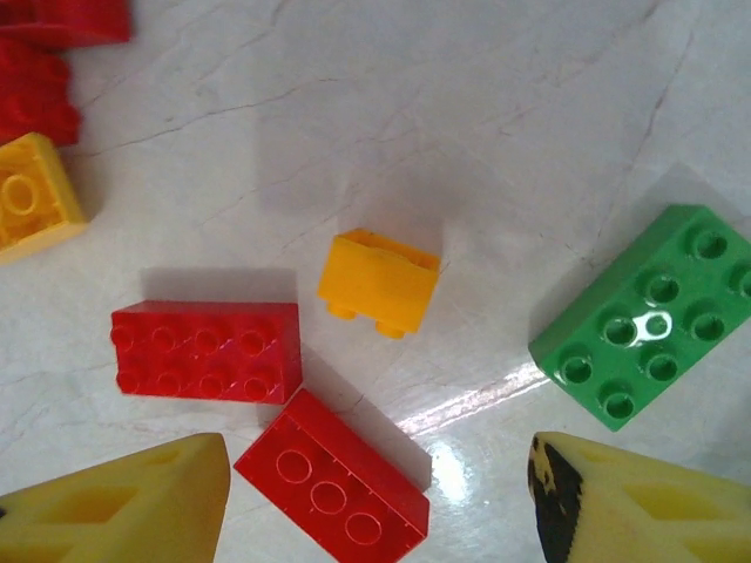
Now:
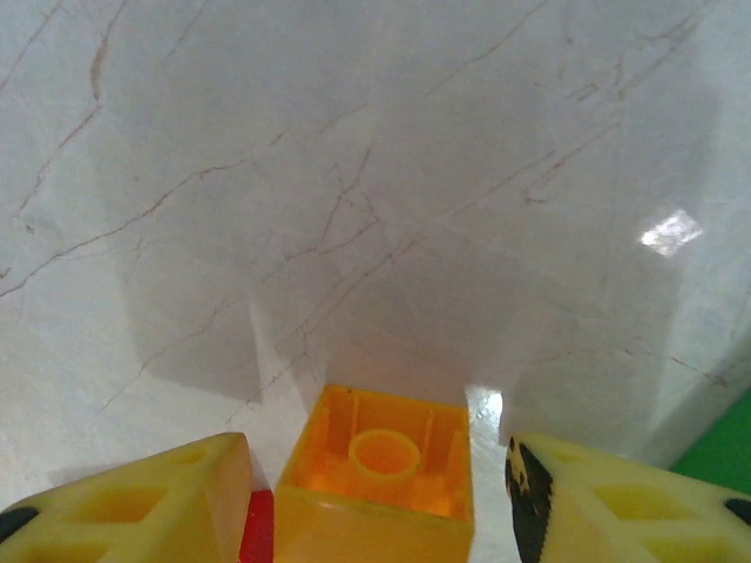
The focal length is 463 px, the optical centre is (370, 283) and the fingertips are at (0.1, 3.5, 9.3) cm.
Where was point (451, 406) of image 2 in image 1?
[431, 254]
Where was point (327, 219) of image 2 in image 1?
[387, 122]
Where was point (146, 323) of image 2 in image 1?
[253, 168]
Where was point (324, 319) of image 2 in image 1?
[368, 184]
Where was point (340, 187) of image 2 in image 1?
[399, 105]
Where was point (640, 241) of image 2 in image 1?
[557, 167]
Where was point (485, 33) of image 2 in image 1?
[495, 38]
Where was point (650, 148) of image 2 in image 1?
[569, 115]
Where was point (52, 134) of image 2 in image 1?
[237, 39]
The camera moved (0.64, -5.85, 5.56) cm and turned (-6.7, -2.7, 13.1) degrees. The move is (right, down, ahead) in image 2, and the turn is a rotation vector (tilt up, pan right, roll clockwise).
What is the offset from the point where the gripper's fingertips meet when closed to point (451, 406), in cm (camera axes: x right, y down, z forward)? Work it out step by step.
Match in image 1: (431, 254)
Lens distortion: small
With the camera's turn undone = (431, 254) rotated by (6.7, 2.7, -13.1) degrees = (440, 183)
Shift in y = 183 - 406 = -223 px
Pixels from centre = 183 - 283 = -100 px
Depth = (focal length * move down - pixels from centre * move ahead) / shift = (463 * (-5.85) - (-100) * 5.56) / (-223) = (-2708.55 - (-556)) / (-223) = -2152.55 / (-223) = 9.7 cm
Right of the camera = (x - centre x) * depth / focal length = (451 - 370) * 9.7 / 463 = 1.7 cm
Down from the camera = (y - centre y) * depth / focal length = (406 - 283) * 9.7 / 463 = 2.6 cm
Offset = (right, down, depth) - fingertips = (1.7, 2.6, 9.7) - (0.1, 3.5, 9.3) = (1.6, -0.9, 0.4) cm
If I closed now, would that point be between the fingertips? maybe
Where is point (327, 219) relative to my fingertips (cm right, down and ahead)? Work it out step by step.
Match in image 1: (387, 122)
Lens distortion: small
With the camera's turn undone = (387, 122) rotated by (6.7, 2.7, -13.1) degrees = (365, 57)
Shift in y = 57 - 219 = -162 px
Pixels from centre = 57 - 283 = -226 px
Depth = (focal length * move down - pixels from centre * move ahead) / shift = (463 * (-5.85) - (-226) * 5.56) / (-162) = (-2708.55 - (-1256.56)) / (-162) = -1451.99 / (-162) = 9.0 cm
Right of the camera = (x - centre x) * depth / focal length = (327 - 370) * 9.0 / 463 = -0.8 cm
Down from the camera = (y - centre y) * depth / focal length = (219 - 283) * 9.0 / 463 = -1.2 cm
Offset = (right, down, depth) - fingertips = (-0.8, -1.2, 9.0) - (0.1, 3.5, 9.3) = (-0.9, -4.7, -0.3) cm
If I closed now, would that point be between the fingertips? no
